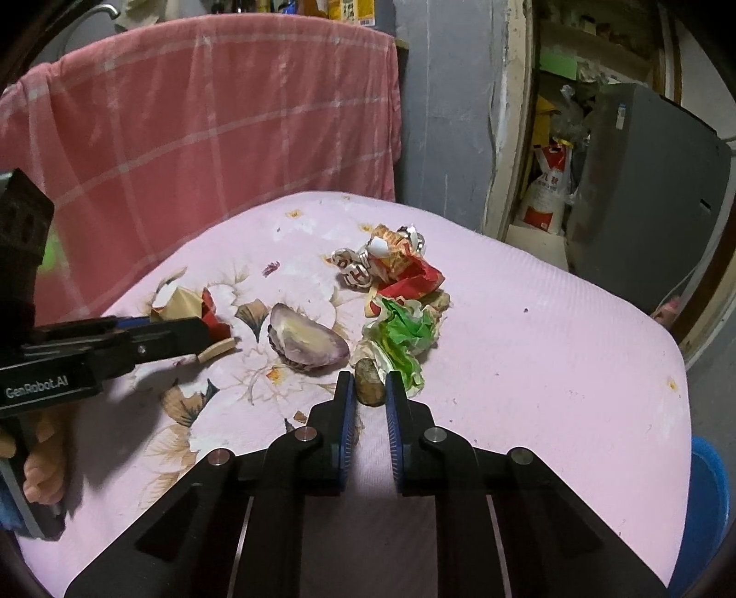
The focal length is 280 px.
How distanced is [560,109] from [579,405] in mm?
1558

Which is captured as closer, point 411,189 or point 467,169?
point 467,169

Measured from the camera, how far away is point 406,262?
0.513 ft

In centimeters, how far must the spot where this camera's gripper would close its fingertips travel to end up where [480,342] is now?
6.9

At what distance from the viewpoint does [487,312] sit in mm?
166

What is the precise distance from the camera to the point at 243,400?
11.6cm

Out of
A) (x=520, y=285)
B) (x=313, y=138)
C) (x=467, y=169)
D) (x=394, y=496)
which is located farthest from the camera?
(x=467, y=169)

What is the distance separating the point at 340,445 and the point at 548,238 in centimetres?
151.5

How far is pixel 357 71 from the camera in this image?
0.333 metres

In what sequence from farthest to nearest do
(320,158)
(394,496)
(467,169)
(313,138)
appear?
(467,169) → (320,158) → (313,138) → (394,496)

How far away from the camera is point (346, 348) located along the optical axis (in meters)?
0.149

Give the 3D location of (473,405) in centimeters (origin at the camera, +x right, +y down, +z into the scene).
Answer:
(5.0, 4.6, 12.0)

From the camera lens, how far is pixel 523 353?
140 mm

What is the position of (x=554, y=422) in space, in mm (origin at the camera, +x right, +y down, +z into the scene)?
(92, 56, 106)

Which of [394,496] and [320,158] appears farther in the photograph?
[320,158]

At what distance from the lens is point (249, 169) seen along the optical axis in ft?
0.951

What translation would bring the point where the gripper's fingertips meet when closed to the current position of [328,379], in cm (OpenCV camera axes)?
(-1.8, -0.2, 0.2)

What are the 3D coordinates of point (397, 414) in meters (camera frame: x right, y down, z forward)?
(0.011, 0.036, 0.089)

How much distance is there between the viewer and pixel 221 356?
136 mm

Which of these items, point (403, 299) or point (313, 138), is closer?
point (403, 299)

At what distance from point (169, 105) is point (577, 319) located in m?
0.385

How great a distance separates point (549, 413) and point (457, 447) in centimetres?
7.6

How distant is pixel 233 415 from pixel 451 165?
0.626m

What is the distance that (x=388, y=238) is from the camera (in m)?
0.161

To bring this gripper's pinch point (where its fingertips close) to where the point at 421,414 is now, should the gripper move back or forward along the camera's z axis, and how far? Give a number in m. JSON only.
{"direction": "back", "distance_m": 0.038}

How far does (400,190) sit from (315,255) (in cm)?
53.6

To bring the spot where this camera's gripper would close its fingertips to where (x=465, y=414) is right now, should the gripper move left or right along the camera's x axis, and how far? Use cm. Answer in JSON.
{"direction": "right", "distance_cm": 4.5}
